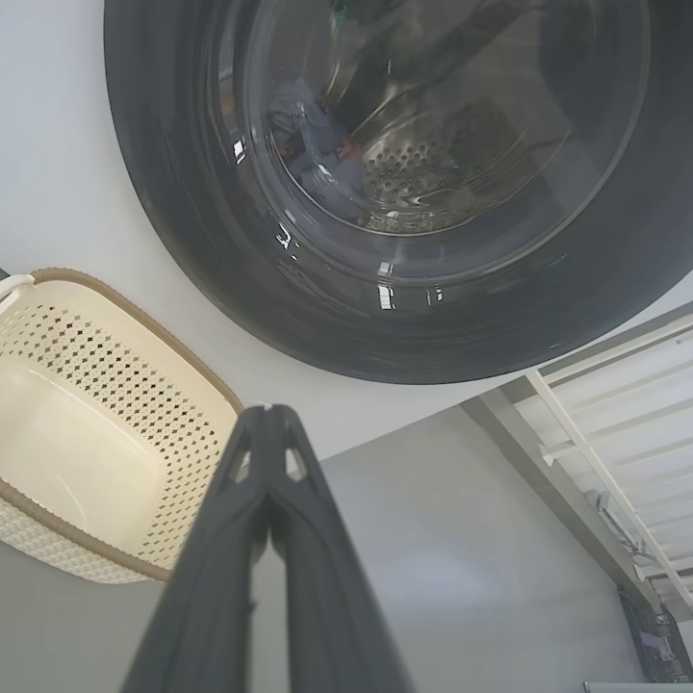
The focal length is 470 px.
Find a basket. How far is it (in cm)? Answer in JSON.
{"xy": [73, 426], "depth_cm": 52.5}
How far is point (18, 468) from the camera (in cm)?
46.0
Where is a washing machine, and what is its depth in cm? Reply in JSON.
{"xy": [398, 191], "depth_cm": 42.0}
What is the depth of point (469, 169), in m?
0.397
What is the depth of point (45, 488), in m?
0.467
